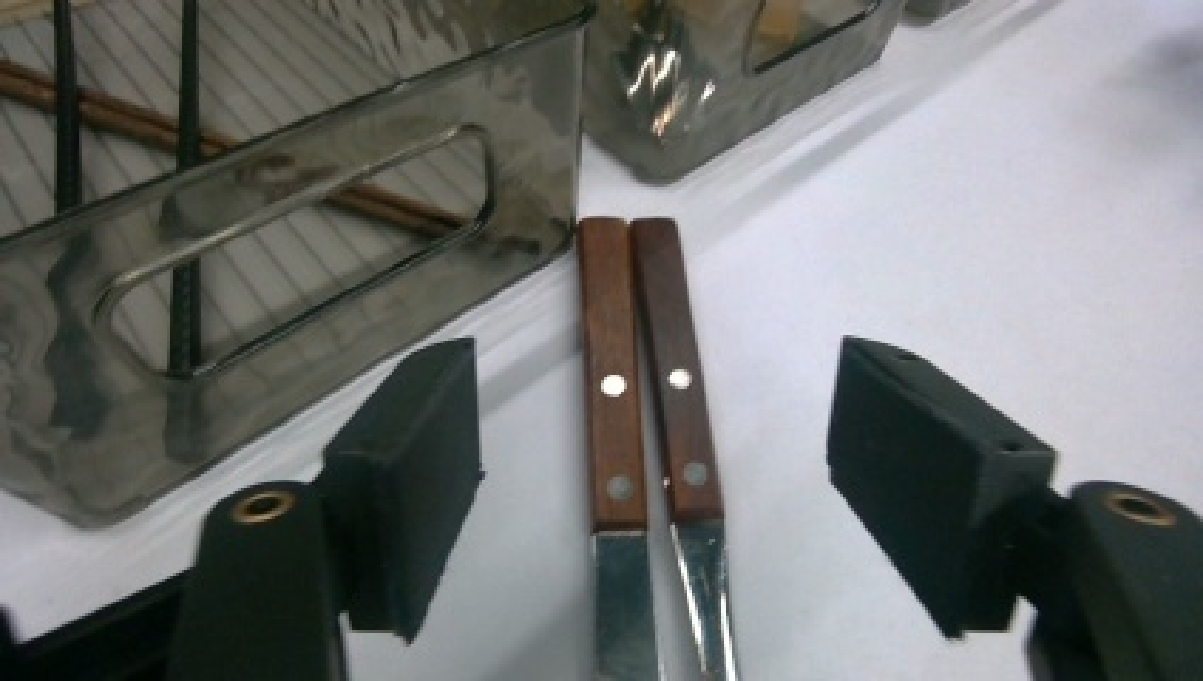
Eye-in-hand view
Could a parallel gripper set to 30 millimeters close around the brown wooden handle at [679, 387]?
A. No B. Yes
B

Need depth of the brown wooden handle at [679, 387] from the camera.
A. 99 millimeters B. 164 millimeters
B

